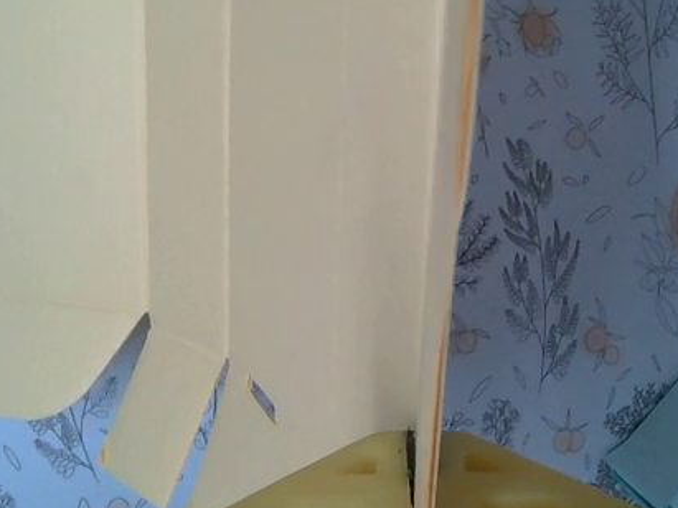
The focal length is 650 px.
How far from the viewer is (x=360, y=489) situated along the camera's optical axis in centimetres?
7.5

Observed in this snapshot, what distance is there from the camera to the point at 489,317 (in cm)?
27.2

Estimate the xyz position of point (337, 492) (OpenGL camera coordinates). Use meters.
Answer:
(0.000, -0.027, -0.074)

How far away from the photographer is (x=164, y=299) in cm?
20.2

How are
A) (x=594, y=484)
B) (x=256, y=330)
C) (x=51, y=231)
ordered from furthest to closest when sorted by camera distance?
(x=594, y=484) > (x=51, y=231) > (x=256, y=330)

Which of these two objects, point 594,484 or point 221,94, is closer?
point 221,94

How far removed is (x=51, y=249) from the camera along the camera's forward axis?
20.9 centimetres

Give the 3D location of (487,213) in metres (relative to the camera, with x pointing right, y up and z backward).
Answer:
(0.063, 0.017, -0.266)

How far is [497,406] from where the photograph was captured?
27.7cm

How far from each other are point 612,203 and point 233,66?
185 millimetres

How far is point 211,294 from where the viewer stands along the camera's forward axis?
0.604 ft

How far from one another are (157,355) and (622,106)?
211 millimetres

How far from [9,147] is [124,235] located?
43 millimetres

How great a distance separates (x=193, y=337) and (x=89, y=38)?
0.303 feet

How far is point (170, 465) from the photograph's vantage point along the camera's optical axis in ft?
0.61

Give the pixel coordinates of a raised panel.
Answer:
(357, 122)

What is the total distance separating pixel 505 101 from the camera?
0.26 metres

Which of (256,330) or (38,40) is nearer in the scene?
(256,330)
